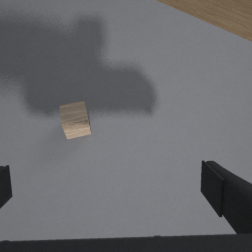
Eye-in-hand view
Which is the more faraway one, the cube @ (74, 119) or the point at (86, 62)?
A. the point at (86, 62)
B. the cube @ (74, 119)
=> A. the point at (86, 62)
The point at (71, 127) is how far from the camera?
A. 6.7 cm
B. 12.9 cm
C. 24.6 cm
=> C. 24.6 cm
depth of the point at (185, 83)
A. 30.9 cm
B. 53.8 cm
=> A. 30.9 cm
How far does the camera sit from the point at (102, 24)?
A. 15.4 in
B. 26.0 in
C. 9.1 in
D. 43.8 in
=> A. 15.4 in
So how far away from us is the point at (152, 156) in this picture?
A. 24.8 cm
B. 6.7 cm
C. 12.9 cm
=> A. 24.8 cm
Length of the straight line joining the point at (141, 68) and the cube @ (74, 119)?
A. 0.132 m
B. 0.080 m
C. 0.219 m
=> A. 0.132 m
